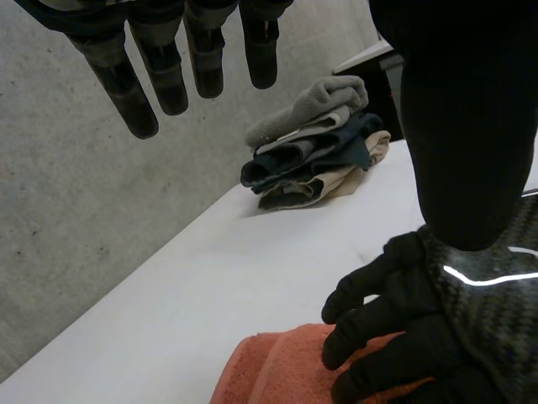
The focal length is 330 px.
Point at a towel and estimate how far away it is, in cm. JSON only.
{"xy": [331, 93], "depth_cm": 53.5}
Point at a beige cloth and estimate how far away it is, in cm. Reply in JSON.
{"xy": [292, 194], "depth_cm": 61.6}
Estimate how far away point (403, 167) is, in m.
0.57
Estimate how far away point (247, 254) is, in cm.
51.9
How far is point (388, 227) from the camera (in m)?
0.42
